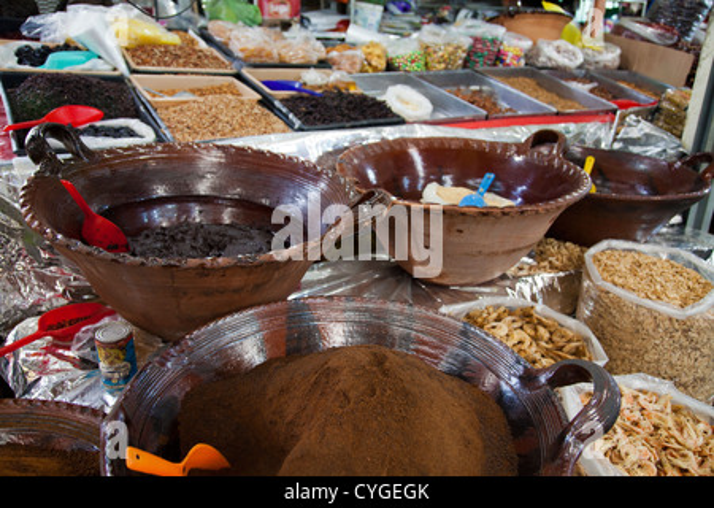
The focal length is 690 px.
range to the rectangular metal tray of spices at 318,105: 165.5 cm
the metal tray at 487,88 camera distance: 215.8 cm
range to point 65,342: 98.2 cm
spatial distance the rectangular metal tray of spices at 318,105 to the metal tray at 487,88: 73.1 cm
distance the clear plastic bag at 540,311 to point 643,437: 27.1 cm
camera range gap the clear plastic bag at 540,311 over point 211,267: 42.1 cm
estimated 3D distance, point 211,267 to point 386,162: 54.9 cm
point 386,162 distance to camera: 124.4 cm
